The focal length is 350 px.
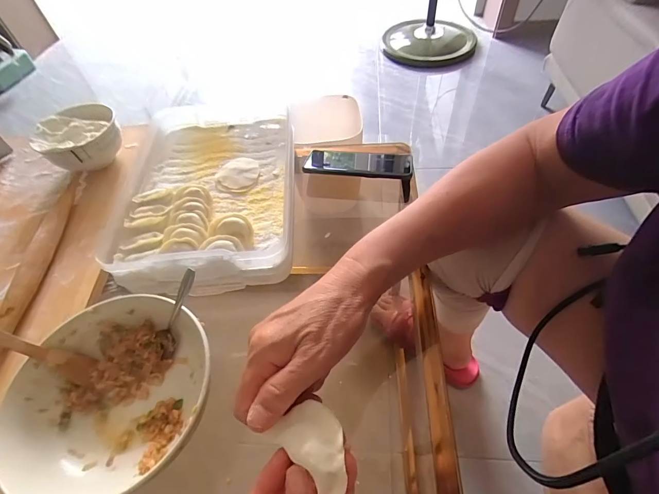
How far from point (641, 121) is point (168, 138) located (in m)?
0.60

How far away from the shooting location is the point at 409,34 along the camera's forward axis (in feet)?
6.10

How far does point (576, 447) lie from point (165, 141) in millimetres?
780

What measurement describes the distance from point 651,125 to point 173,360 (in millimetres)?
445

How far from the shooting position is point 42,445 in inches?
12.37

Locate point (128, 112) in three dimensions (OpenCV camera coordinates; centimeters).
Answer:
(-99.3, -66.4, 174.9)

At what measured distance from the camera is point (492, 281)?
398 mm

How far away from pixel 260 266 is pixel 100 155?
1.168 feet

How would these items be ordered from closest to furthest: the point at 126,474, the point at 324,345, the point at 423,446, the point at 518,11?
the point at 324,345, the point at 126,474, the point at 423,446, the point at 518,11

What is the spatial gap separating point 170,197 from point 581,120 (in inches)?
18.42

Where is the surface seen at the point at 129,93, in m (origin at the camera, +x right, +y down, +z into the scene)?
(-0.968, -0.743, 1.715)

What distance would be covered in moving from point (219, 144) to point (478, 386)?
2.351 feet

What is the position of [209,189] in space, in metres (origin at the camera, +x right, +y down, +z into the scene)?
(-0.171, -0.082, 0.502)

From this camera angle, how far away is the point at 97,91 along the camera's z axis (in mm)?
1771

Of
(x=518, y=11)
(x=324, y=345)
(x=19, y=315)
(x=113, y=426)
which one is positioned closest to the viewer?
(x=324, y=345)

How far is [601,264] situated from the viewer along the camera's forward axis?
0.35m

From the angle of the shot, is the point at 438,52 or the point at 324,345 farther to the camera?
the point at 438,52

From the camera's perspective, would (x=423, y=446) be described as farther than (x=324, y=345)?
Yes

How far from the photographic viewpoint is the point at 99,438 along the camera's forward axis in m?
0.34

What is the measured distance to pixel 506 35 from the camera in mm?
1755

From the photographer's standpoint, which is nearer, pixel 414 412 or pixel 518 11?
pixel 414 412

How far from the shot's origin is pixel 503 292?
1.271 feet

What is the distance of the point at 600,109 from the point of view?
254 mm
